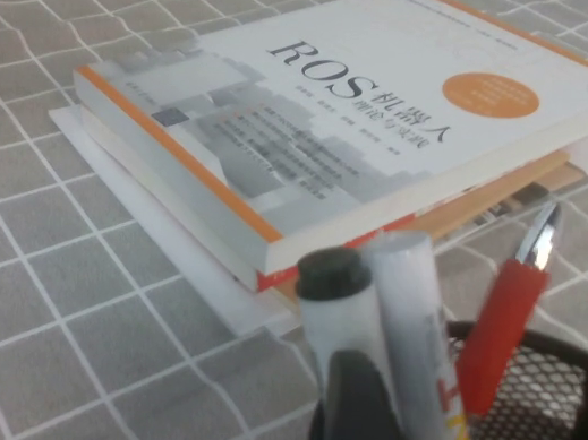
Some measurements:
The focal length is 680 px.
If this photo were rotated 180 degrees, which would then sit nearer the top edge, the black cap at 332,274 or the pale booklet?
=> The black cap
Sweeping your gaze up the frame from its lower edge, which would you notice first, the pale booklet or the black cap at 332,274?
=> The black cap
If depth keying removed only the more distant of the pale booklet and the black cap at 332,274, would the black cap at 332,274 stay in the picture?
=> Yes
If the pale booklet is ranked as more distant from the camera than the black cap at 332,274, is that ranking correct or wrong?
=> Correct
